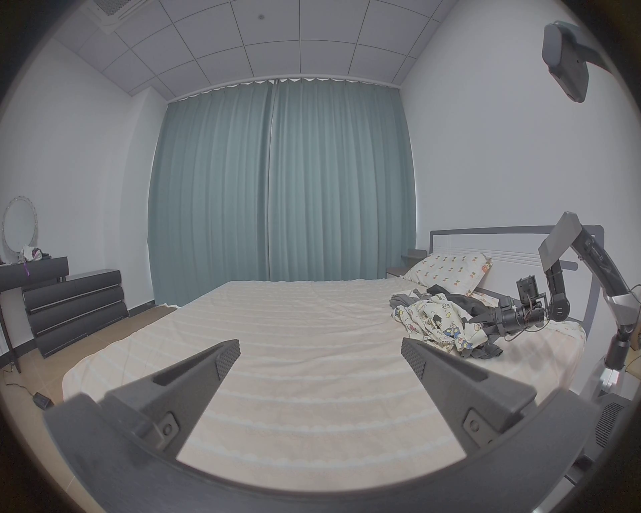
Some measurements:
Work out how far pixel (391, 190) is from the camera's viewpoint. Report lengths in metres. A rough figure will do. 1.8
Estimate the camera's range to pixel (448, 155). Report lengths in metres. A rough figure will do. 1.2
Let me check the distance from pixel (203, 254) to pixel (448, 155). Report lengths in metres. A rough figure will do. 2.7
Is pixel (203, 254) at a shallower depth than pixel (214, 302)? no
